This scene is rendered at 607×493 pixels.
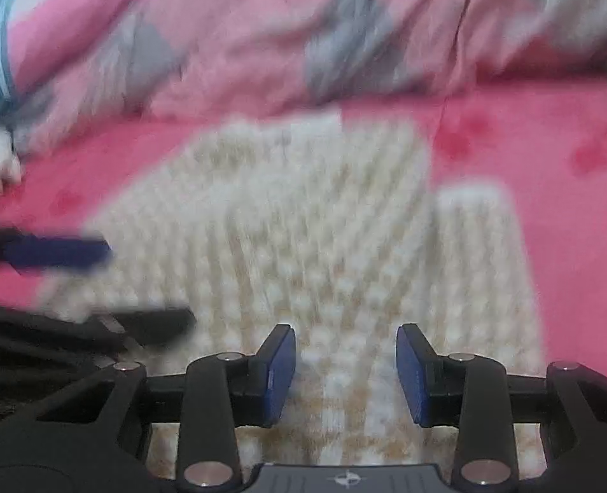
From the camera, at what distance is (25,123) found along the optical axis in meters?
0.676

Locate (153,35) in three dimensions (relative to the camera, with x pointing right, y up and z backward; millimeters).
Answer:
(-231, 311, -643)

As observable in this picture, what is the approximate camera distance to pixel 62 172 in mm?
594

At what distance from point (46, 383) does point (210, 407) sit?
64 mm

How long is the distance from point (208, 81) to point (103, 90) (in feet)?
0.565

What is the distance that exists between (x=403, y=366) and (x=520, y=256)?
0.126 m

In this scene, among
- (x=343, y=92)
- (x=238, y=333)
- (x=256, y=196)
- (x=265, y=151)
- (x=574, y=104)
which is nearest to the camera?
(x=238, y=333)

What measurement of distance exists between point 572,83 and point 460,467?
1.868 ft

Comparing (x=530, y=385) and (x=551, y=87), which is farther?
(x=551, y=87)

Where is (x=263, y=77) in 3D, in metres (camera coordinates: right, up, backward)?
(-0.052, 0.207, -0.564)

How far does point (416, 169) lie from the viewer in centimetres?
22.6

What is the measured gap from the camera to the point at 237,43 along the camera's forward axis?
0.596m

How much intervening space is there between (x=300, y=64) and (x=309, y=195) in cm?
36.7

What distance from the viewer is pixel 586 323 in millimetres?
220

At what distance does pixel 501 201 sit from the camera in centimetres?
24.0

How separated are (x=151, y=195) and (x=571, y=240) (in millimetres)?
263

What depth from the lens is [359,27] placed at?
508 mm

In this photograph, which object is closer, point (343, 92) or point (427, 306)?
point (427, 306)

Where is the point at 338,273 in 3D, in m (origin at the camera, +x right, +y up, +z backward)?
(0.014, -0.011, -0.191)

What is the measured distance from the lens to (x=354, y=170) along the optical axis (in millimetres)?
233

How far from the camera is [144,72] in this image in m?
0.647

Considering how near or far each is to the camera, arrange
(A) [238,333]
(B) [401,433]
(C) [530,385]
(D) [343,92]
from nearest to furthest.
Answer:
1. (C) [530,385]
2. (B) [401,433]
3. (A) [238,333]
4. (D) [343,92]

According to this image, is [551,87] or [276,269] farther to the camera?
[551,87]
